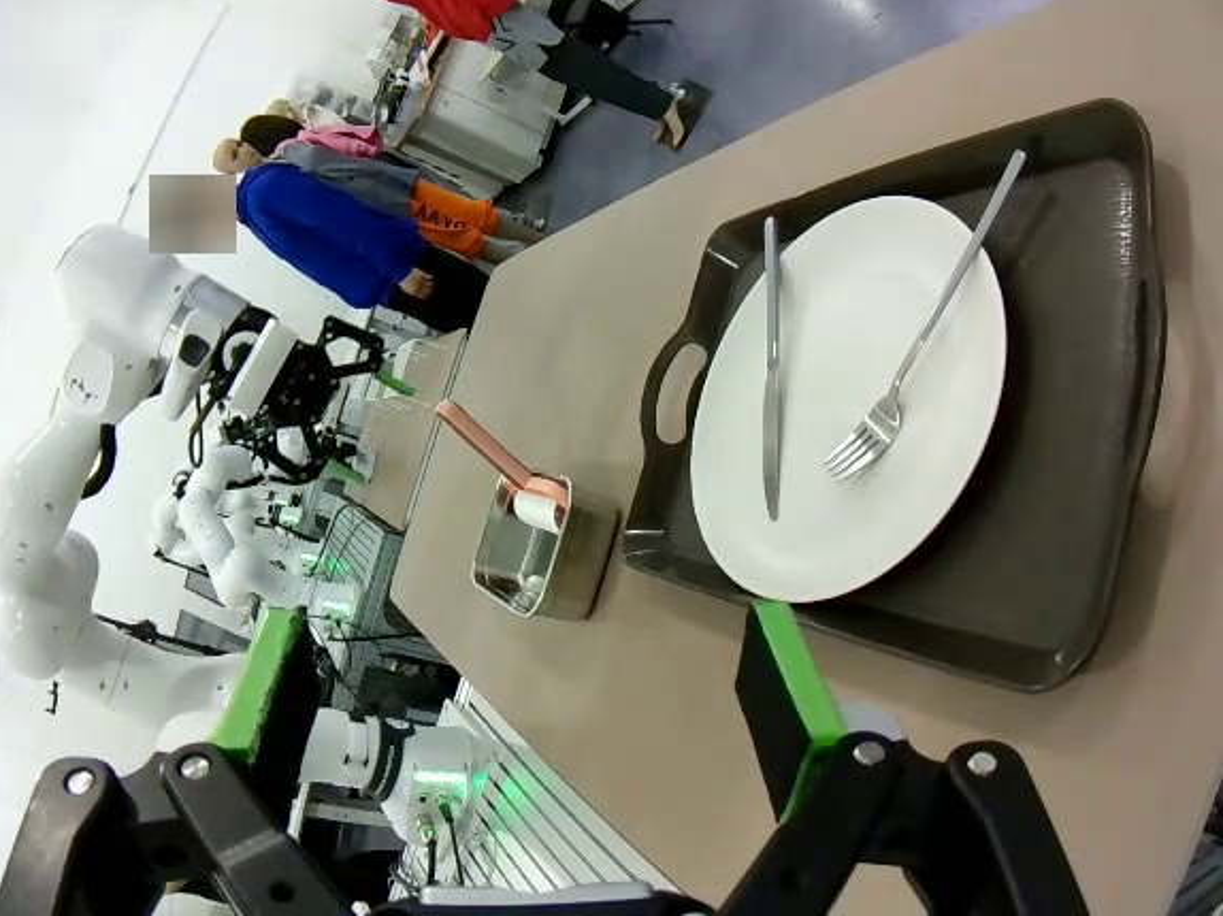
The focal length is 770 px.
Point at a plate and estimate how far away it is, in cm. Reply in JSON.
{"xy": [866, 275], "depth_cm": 45.3}
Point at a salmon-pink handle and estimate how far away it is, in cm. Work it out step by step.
Pixel: (448, 410)
Opposite edges: (441, 401), (526, 483)
Span in pixels = √((526 − 441)² + (483 − 401)²) = 118 px
Actual span ≈ 10.7 cm
Depth = focal length × actual span / span in pixels = 770 × 10.7 / 118 = 69.8 cm
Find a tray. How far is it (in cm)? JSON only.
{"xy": [1002, 597], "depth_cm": 31.7}
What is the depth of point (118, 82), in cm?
401.4
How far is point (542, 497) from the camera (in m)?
0.703
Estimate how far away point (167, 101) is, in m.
4.161
